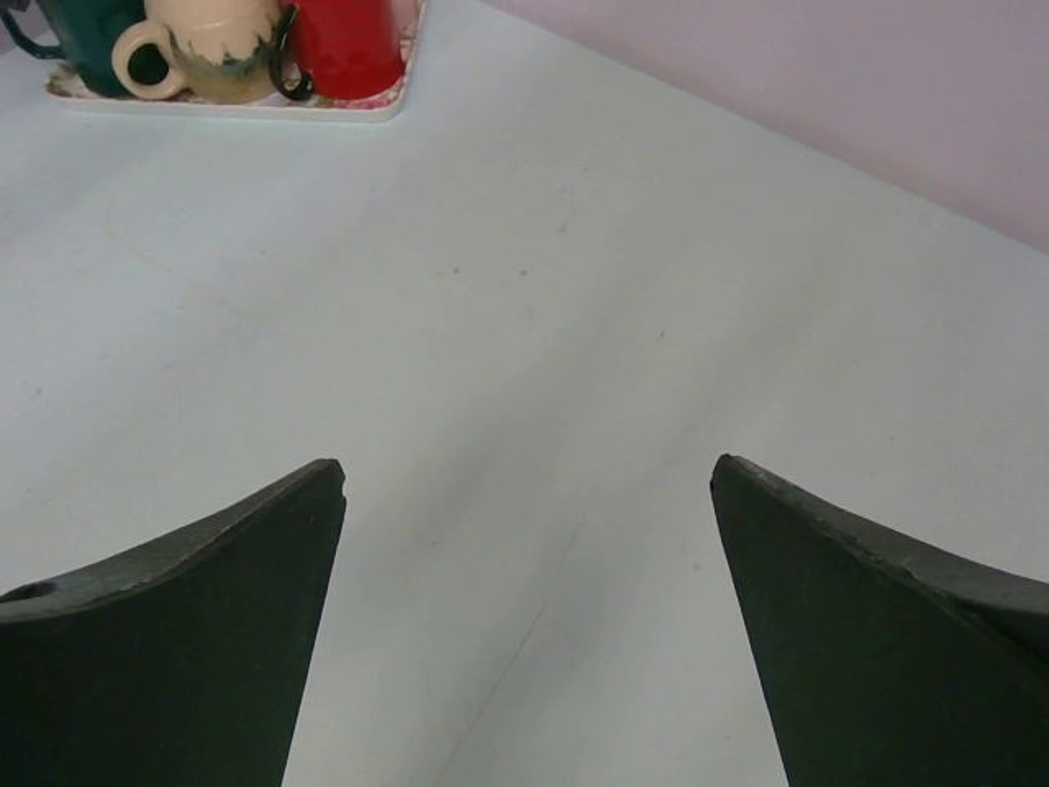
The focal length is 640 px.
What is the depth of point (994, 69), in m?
0.41
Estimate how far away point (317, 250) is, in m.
0.45
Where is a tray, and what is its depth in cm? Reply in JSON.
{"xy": [68, 89], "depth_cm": 53.0}
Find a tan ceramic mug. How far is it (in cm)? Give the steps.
Pixel: (213, 41)
Opposite edges: (113, 51), (269, 51)
Size in the image = 269 - 113 = 156 px
Real size ≈ 11.0 cm
Depth = focal length * real size / size in the image = 640 * 11.0 / 156 = 45.1 cm
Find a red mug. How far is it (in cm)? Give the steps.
Pixel: (345, 41)
Opposite edges: (274, 50), (399, 50)
Size in the image = 399 - 274 = 125 px
Real size ≈ 9.8 cm
Depth = focal length * real size / size in the image = 640 * 9.8 / 125 = 50.2 cm
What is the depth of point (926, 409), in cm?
39.2
